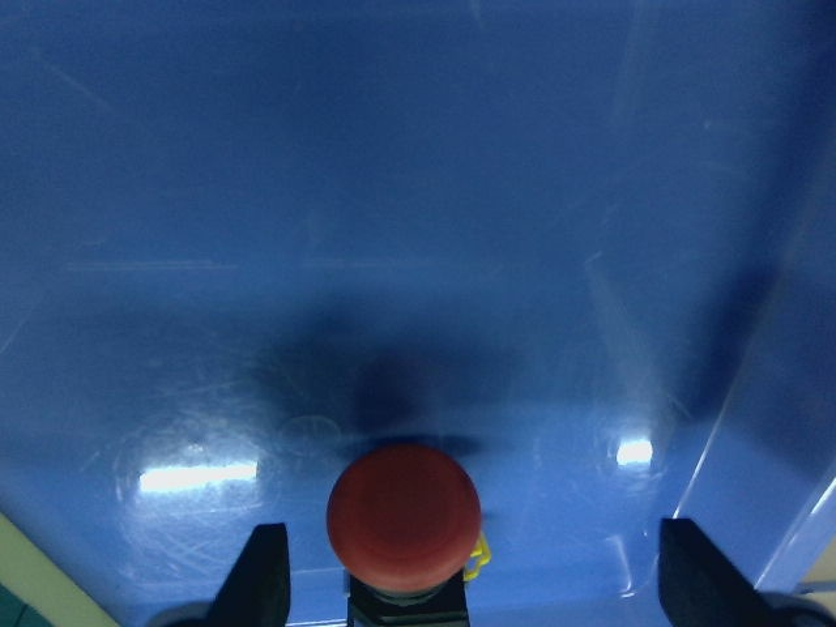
Is the red cap @ 402,512 left or right of the gripper, and by how much? Measure in inches. Just the number. Positive means left.

+0.7

Quick one: in the hand's frame, is the red cap @ 402,512 up or down from the tool line, and how far? Measure in inches. Just the number. Use signs: + is down.

-0.4

